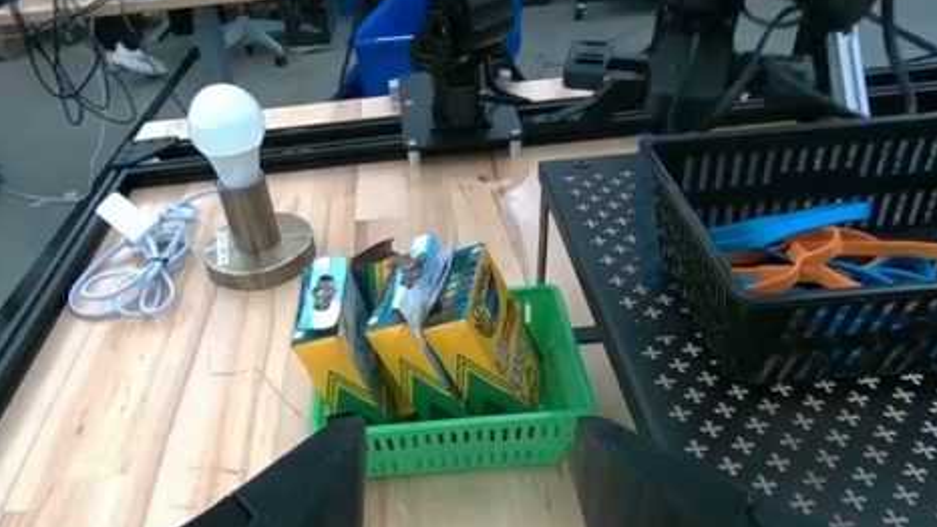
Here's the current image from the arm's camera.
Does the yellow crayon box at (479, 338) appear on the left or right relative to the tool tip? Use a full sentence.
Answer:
For alignment with the yellow crayon box at (479, 338), the direction of travel is right.
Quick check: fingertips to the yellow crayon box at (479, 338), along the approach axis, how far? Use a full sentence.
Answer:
In the pointing direction, the distance still to close between the jaws and the yellow crayon box at (479, 338) is 23.2 centimeters.
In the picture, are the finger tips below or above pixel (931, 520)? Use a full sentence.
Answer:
The finger tips appear above pixel (931, 520) in the picture.
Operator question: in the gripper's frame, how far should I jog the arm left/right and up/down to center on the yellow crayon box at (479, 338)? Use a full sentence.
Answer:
To line the gripper up with the yellow crayon box at (479, 338) in its own frame, it should move 2.3 centimeters right and 6.5 centimeters down.
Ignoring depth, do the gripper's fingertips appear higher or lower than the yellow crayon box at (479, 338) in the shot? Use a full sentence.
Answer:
The gripper's fingertips are lower in the shot.
